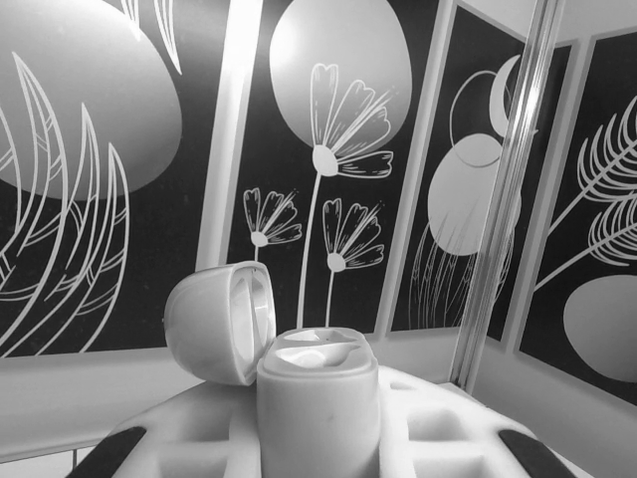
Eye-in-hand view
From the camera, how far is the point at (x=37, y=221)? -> 44.9 centimetres
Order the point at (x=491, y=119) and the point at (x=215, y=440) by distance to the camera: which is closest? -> the point at (x=215, y=440)
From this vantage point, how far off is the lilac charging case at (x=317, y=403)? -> 6.0 centimetres
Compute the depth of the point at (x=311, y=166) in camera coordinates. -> 61.1 centimetres
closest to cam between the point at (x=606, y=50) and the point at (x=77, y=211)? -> the point at (x=77, y=211)
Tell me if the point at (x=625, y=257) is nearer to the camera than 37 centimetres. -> nope
